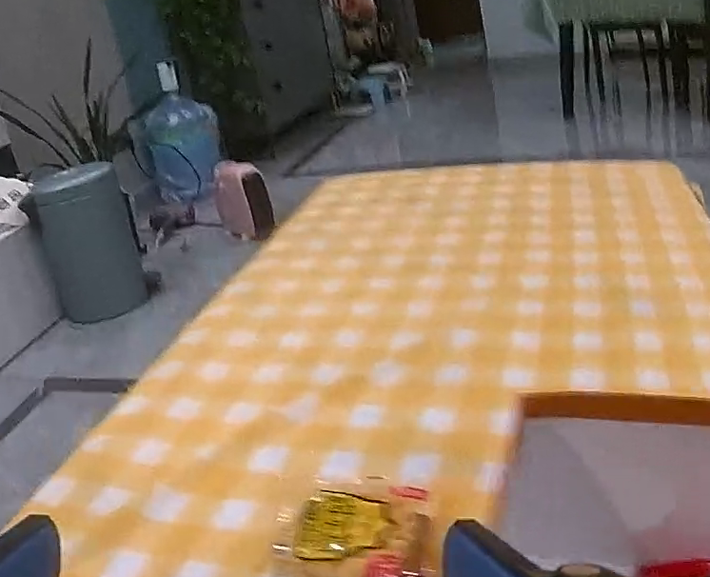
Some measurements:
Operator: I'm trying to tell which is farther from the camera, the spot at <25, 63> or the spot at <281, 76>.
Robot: My answer is the spot at <281, 76>.
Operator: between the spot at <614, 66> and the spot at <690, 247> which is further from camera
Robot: The spot at <614, 66> lies farther out.
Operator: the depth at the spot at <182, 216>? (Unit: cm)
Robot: Approximately 248 centimetres.
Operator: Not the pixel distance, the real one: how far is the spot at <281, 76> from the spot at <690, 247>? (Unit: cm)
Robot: 289 centimetres
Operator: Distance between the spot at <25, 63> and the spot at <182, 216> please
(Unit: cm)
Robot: approx 78 centimetres
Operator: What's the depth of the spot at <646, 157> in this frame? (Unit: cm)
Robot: Somewhere near 254 centimetres.
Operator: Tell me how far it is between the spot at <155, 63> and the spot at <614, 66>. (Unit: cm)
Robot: Looks like 293 centimetres.
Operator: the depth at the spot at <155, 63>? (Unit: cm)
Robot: It's 276 centimetres away.
